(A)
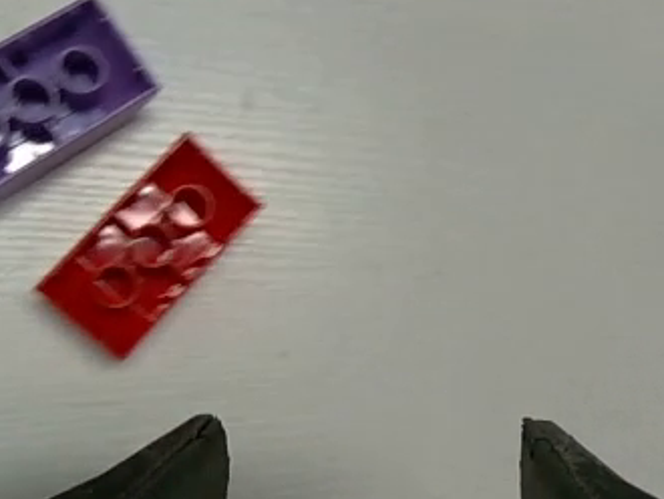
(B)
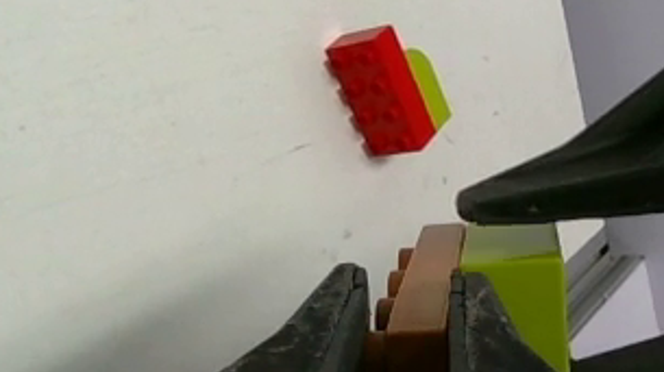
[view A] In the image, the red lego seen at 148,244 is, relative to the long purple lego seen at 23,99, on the right.
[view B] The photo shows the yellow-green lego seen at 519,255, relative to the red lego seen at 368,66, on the right.
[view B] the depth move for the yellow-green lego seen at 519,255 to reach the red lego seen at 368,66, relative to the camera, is farther
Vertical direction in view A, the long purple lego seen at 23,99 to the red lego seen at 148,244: down.
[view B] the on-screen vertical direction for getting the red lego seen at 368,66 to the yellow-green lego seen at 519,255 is down
